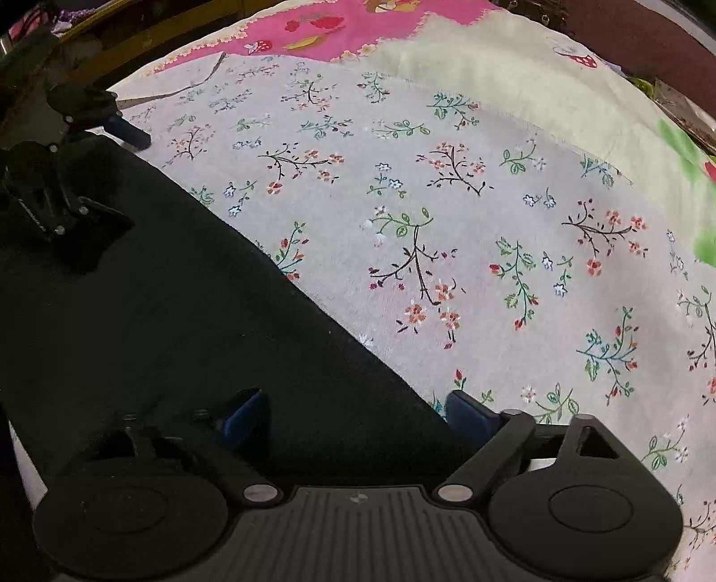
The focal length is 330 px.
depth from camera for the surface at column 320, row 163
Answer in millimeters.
214 millimeters
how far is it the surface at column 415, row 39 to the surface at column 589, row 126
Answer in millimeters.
235 millimeters
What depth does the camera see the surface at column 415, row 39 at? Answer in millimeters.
298 millimeters
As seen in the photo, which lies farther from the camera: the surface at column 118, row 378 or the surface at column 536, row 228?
The surface at column 536, row 228
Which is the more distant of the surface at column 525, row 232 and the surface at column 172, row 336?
The surface at column 525, row 232
